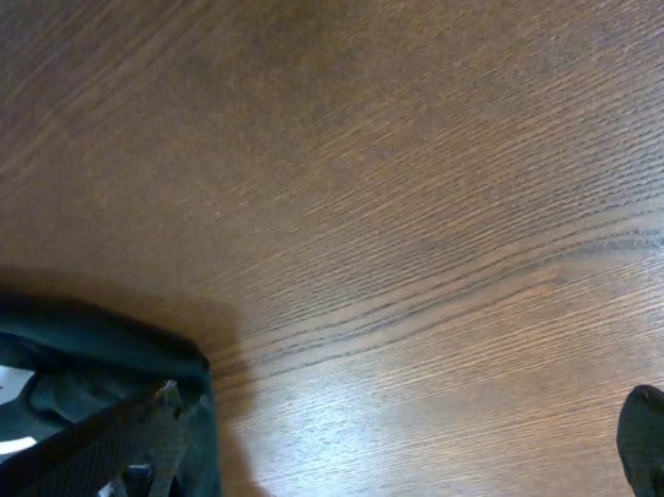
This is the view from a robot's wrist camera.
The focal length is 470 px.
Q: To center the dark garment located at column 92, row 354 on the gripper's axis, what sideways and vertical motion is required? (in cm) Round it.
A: 19 to the left, then 11 down
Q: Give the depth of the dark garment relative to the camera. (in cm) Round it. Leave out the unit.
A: 29
